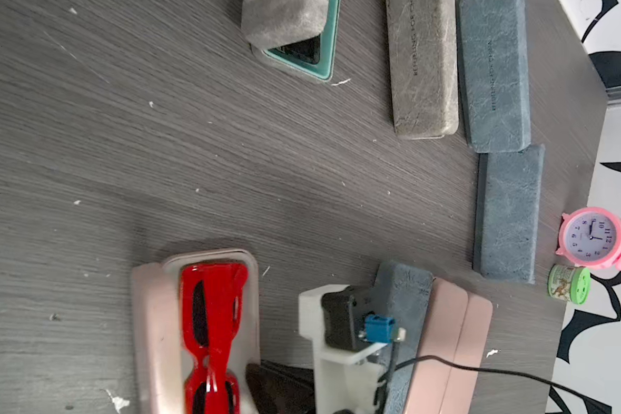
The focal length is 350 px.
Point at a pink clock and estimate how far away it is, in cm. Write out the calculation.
Pixel: (595, 235)
Edges: (597, 268), (608, 212)
Size in the image = √((608 - 597)² + (268 - 212)²) = 57 px
Physical size ≈ 10.0 cm
Depth = focal length × physical size / size in the image = 350 × 10.0 / 57 = 61.4 cm
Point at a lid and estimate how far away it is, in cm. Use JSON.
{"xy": [581, 281], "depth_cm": 65.3}
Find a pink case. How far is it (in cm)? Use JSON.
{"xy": [462, 380], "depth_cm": 45.3}
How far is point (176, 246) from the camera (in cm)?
24.7
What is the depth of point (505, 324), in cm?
57.7
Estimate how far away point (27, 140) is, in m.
0.193
